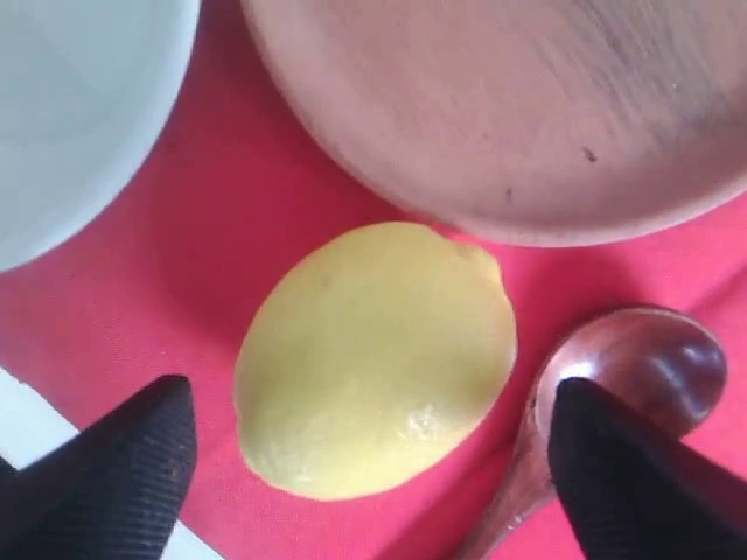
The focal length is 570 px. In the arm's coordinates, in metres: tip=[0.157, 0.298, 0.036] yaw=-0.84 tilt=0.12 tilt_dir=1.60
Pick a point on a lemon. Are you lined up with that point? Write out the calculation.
Lemon: at (375, 356)
Spot straight below the gripper: (378, 418)
Offset right in the picture ≈ -0.001 m
Offset up in the picture ≈ 0.014 m
Picture right, in the arm's axes = (cos(yaw), sin(yaw)) = (cos(-0.84), sin(-0.84)) = (0.667, -0.745)
Picture up, in the arm's axes = (-sin(yaw), cos(yaw)) = (0.745, 0.667)
Move = offset right × picture right + offset up × picture up = -0.001 × (0.667, -0.745) + 0.014 × (0.745, 0.667) = (0.010, 0.010) m
Target = tip + move = (0.157, 0.298) + (0.010, 0.010) = (0.167, 0.308) m
Length of the move = √(0.010² + 0.010²) = 0.014 m
Lined up (within 0.02 m)? 0.014 < 0.02, so yes
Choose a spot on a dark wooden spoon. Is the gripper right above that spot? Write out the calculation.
Dark wooden spoon: at (629, 373)
Spot straight below the gripper: (378, 418)
Offset right in the picture ≈ 0.062 m
Offset up in the picture ≈ -0.002 m
Picture right, in the arm's axes = (cos(yaw), sin(yaw)) = (cos(-0.84), sin(-0.84)) = (0.667, -0.745)
Picture up, in the arm's axes = (-sin(yaw), cos(yaw)) = (0.745, 0.667)
Move = offset right × picture right + offset up × picture up = 0.062 × (0.667, -0.745) + (-0.002) × (0.745, 0.667) = (0.040, -0.048) m
Target = tip + move = (0.157, 0.298) + (0.040, -0.048) = (0.197, 0.250) m
Length of the move = √(0.040² + (-0.048)²) = 0.062 m
Lined up (within 0.02 m)? 0.062 ≥ 0.02, so no
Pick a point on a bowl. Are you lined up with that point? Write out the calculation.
Bowl: at (69, 116)
Spot straight below the gripper: (378, 418)
Offset right in the picture ≈ -0.083 m
Offset up in the picture ≈ 0.057 m
Picture right, in the arm's axes = (cos(yaw), sin(yaw)) = (cos(-0.84), sin(-0.84)) = (0.667, -0.745)
Picture up, in the arm's axes = (-sin(yaw), cos(yaw)) = (0.745, 0.667)
Move = offset right × picture right + offset up × picture up = -0.083 × (0.667, -0.745) + 0.057 × (0.745, 0.667) = (-0.013, 0.100) m
Target = tip + move = (0.157, 0.298) + (-0.013, 0.100) = (0.144, 0.398) m
Length of the move = √((-0.013)² + 0.100²) = 0.101 m
Lined up (within 0.02 m)? 0.101 ≥ 0.02, so no
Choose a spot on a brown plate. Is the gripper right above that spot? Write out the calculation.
Brown plate: at (502, 106)
Spot straight below the gripper: (378, 418)
Offset right in the picture ≈ 0.026 m
Offset up in the picture ≈ 0.062 m
Picture right, in the arm's axes = (cos(yaw), sin(yaw)) = (cos(-0.84), sin(-0.84)) = (0.667, -0.745)
Picture up, in the arm's axes = (-sin(yaw), cos(yaw)) = (0.745, 0.667)
Move = offset right × picture right + offset up × picture up = 0.026 × (0.667, -0.745) + 0.062 × (0.745, 0.667) = (0.064, 0.022) m
Target = tip + move = (0.157, 0.298) + (0.064, 0.022) = (0.221, 0.320) m
Length of the move = √(0.064² + 0.022²) = 0.068 m
Lined up (within 0.02 m)? 0.068 ≥ 0.02, so no
